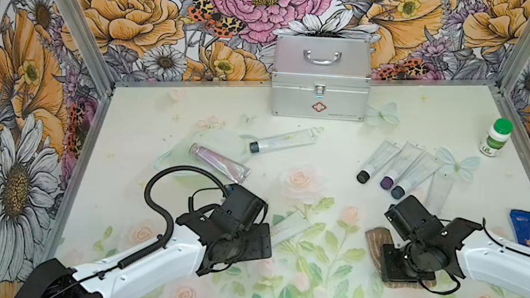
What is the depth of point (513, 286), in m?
0.547
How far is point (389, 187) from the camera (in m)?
0.999
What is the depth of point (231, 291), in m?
0.861
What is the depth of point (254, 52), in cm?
119.0
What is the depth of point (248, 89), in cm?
125.3
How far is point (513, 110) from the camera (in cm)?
124.2
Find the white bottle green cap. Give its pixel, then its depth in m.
(498, 135), 1.017 m
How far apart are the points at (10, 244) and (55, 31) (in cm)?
49.9
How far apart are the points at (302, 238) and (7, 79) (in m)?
0.695
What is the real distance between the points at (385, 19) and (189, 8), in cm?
51.0
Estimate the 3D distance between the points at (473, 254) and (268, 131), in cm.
64.1
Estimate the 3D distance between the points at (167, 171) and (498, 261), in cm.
56.1
